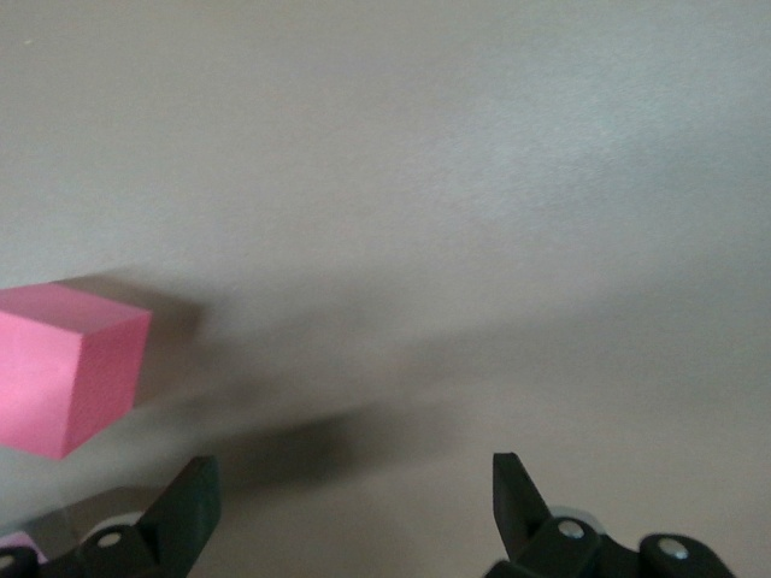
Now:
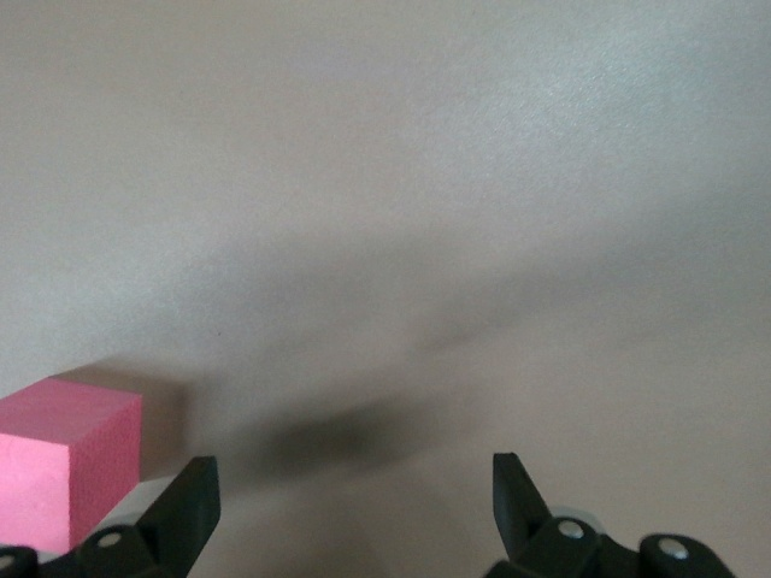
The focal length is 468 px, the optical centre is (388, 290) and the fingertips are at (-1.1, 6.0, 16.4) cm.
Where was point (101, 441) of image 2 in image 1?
[109, 346]
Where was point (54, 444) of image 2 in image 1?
[66, 331]
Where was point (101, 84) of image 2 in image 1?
out of view
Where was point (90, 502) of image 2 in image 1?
[88, 410]
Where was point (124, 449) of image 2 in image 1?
[126, 366]
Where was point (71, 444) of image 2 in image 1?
[84, 335]
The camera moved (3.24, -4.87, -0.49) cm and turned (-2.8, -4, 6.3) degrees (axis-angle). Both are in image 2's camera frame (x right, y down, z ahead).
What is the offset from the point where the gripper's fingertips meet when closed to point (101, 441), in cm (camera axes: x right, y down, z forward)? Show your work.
Match in image 1: (109, 346)
Lens distortion: small
With the camera's turn undone = (109, 346) rotated by (2.8, 4, -6.3) degrees = (159, 348)
Parallax in y = 348 - 441 = -93 px
Pixels from centre = 348 - 290 = 58 px
Depth = (focal length * move down - pixels from centre * move ahead) / parallax = (468 * (-4.87) - 58 * (-0.49)) / (-93) = (-2279.16 - (-28.42)) / (-93) = -2250.74 / (-93) = 24.2 cm
Right of the camera: about -15.0 cm
Down from the camera: about 7.9 cm
Offset = (right, down, depth) - fingertips = (-15.0, 7.9, 24.2) - (-1.1, 6.0, 16.4) = (-13.9, 1.9, 7.8) cm
Between the fingers? no
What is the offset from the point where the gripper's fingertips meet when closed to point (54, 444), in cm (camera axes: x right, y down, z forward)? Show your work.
Match in image 1: (66, 331)
Lens distortion: small
With the camera's turn undone = (66, 331) rotated by (2.8, 4, -6.3) degrees = (118, 338)
Parallax in y = 338 - 444 = -106 px
Pixels from centre = 338 - 290 = 48 px
Depth = (focal length * move down - pixels from centre * move ahead) / parallax = (468 * (-4.87) - 48 * (-0.49)) / (-106) = (-2279.16 - (-23.52)) / (-106) = -2255.64 / (-106) = 21.3 cm
Right of the camera: about -15.4 cm
Down from the camera: about 7.1 cm
Offset = (right, down, depth) - fingertips = (-15.4, 7.1, 21.3) - (-1.1, 6.0, 16.4) = (-14.3, 1.1, 4.9) cm
Between the fingers? no
